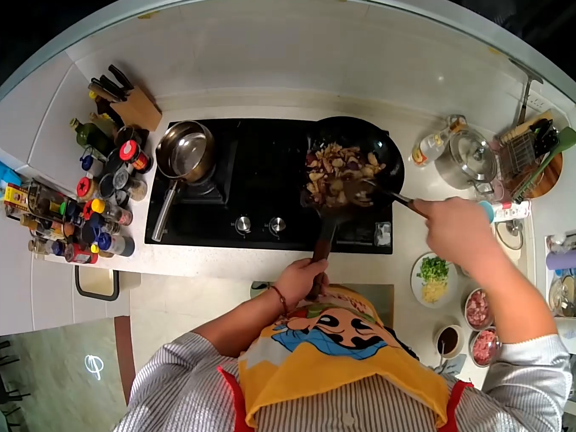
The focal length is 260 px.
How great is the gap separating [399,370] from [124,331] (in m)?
1.851

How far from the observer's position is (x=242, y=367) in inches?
10.26

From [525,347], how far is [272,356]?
345mm

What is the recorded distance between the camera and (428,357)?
65.9cm

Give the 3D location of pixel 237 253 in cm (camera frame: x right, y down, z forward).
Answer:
(-15.0, 10.6, 75.0)

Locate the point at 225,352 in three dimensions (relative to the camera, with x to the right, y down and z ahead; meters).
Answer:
(-0.114, 0.219, 0.387)

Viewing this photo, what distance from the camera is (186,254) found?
77.0cm

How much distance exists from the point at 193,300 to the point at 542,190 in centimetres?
186.0

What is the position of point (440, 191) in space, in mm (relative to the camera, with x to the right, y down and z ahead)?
(551, -103, 842)

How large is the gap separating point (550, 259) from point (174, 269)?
1.345m

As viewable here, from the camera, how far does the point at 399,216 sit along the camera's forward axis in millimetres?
769

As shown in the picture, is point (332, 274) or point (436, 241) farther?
point (332, 274)

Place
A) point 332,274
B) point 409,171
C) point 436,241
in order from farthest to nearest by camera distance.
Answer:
point 409,171
point 332,274
point 436,241

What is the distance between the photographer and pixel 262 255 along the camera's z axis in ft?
2.420

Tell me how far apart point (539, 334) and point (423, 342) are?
1.731ft

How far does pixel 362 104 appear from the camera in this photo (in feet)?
2.781

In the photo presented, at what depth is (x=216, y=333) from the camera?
0.406 metres

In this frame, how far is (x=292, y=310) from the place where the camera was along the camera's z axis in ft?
1.545

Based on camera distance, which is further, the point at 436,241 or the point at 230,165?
the point at 230,165

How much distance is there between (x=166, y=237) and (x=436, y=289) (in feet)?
2.869

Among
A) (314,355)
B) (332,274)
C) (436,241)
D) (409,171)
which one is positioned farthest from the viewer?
(409,171)

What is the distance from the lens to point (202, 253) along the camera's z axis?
2.494 ft

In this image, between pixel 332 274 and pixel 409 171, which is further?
pixel 409 171
